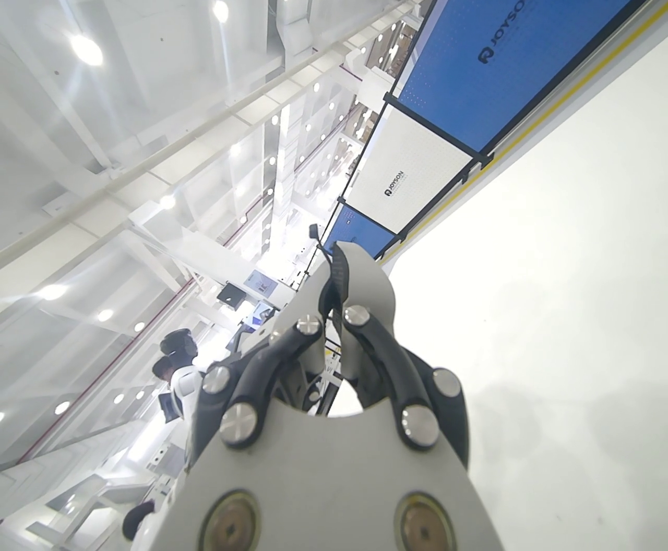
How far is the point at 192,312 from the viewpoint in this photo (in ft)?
25.90

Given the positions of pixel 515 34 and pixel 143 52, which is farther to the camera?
pixel 143 52

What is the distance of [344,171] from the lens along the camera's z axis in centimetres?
855.1

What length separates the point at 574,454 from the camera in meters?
0.14

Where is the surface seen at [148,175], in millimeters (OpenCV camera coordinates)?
(-4279, -1949, 5212)

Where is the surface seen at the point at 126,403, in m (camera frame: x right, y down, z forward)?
(-6.535, 4.343, 7.084)

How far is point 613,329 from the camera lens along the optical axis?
0.519 ft

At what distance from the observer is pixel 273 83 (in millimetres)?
6626

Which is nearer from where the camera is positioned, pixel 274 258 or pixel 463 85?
pixel 463 85

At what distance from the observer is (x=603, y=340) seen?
160mm

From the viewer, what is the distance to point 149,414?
735.2 centimetres

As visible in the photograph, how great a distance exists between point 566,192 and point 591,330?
0.17 m

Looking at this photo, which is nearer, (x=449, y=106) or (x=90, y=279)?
(x=449, y=106)

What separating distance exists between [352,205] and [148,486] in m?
9.20

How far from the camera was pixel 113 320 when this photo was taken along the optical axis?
20.686ft

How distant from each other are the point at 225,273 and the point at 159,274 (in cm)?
327.8

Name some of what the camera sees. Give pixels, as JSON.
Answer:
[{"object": "thin black zip tie", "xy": [314, 231]}]

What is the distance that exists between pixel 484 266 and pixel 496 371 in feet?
0.48
